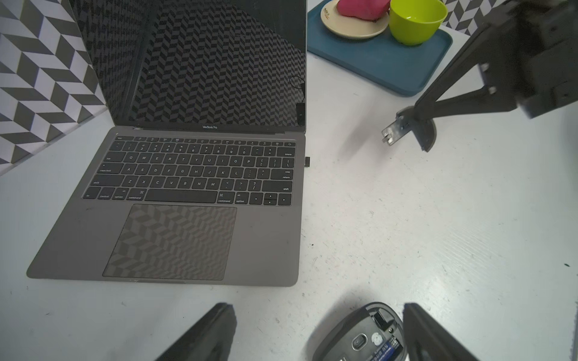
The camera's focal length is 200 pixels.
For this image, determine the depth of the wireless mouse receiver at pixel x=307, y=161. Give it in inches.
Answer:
11.5
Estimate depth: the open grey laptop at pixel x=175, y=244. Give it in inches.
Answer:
9.6
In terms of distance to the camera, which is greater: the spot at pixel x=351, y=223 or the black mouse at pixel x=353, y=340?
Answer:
spot at pixel x=351, y=223
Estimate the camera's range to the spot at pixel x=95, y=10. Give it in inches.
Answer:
9.7
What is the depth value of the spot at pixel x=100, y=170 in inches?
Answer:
11.2
